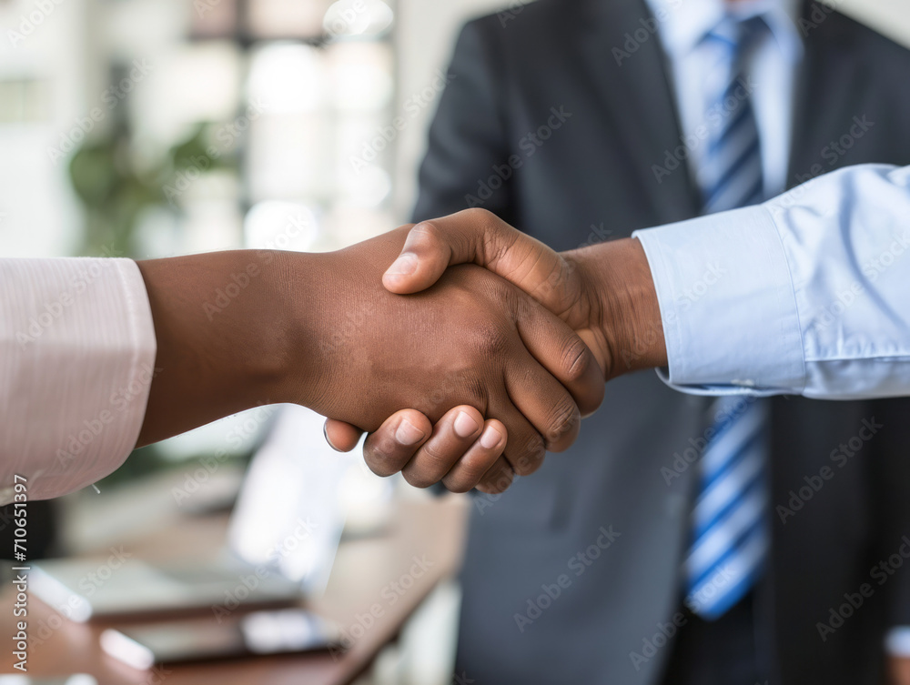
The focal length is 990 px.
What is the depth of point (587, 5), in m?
1.004
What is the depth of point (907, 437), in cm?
93.7
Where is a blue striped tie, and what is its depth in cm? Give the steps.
Pixel: (733, 418)
Edges: (715, 618), (738, 22)
Size in the image = sqrt((738 - 715)^2 + (618 - 22)^2) = 596 px
Real size ≈ 54.6 cm
Depth = focal length * real size / size in the image = 990 * 54.6 / 596 = 90.7 cm
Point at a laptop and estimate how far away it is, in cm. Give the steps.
Pixel: (253, 552)
Edges: (70, 618), (357, 462)
Size in the image = sqrt((357 - 70)^2 + (618 - 462)^2) = 327 px
Real size ≈ 33.4 cm
Depth = focal length * real size / size in the image = 990 * 33.4 / 327 = 101.1 cm
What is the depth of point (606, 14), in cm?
98.0
